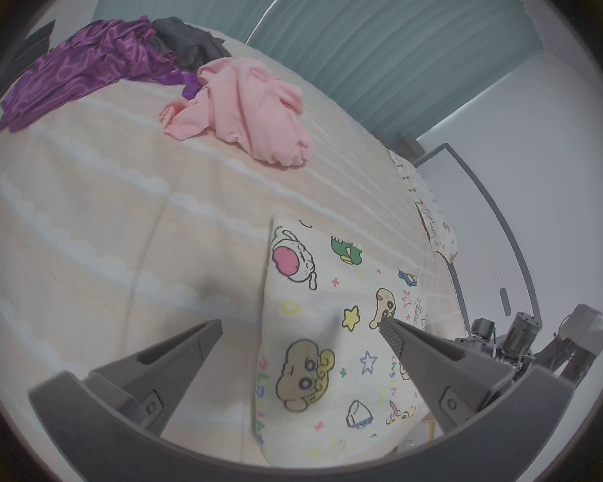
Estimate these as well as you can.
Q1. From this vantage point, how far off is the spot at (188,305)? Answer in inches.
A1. 4.0 in

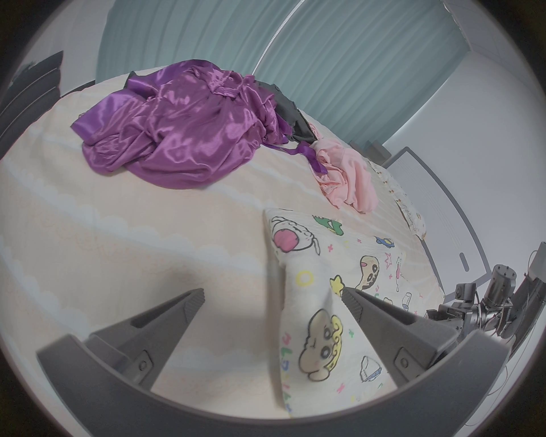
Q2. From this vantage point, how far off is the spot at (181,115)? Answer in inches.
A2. 4.7 in

